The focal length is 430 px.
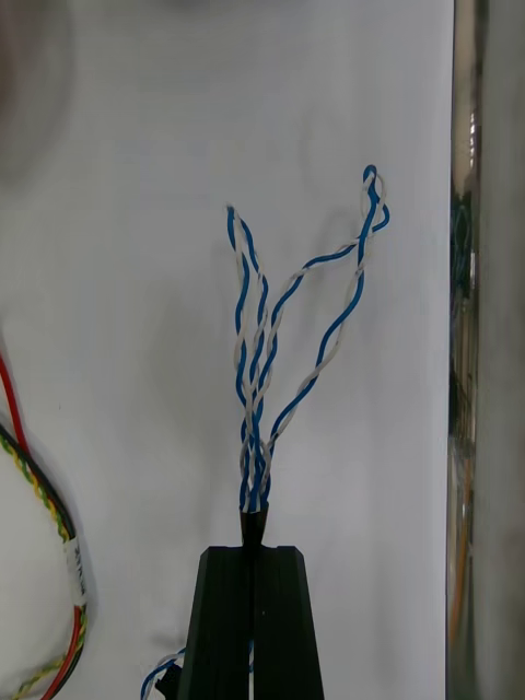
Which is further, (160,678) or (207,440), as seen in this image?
(160,678)

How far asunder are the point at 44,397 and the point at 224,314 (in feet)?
0.195

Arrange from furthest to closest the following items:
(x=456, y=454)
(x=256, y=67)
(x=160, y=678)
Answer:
(x=160, y=678), (x=456, y=454), (x=256, y=67)

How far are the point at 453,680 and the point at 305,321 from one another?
0.439 ft

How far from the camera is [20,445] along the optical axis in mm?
130

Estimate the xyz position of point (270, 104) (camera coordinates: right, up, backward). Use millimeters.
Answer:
(4, 61, -106)

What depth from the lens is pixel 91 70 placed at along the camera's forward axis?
106 millimetres

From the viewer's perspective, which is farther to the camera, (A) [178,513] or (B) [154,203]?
(A) [178,513]

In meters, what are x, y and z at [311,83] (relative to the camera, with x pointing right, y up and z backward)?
(0.014, 0.065, -0.105)

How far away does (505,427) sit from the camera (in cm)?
11.3

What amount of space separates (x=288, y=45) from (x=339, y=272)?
0.056 metres

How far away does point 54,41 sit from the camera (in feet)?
0.343

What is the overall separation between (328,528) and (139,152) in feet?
0.398

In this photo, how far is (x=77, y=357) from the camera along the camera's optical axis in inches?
4.86

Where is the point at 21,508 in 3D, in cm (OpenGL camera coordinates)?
(-7.4, -5.0, -13.6)

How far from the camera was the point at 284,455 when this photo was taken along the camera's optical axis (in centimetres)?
12.9

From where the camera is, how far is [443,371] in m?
0.122

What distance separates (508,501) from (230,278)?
0.317 feet

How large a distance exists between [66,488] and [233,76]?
12.6cm

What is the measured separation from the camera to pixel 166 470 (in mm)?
131

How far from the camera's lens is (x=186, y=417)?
127mm

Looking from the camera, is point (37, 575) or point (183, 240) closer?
point (183, 240)

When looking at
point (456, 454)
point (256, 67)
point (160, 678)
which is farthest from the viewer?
point (160, 678)
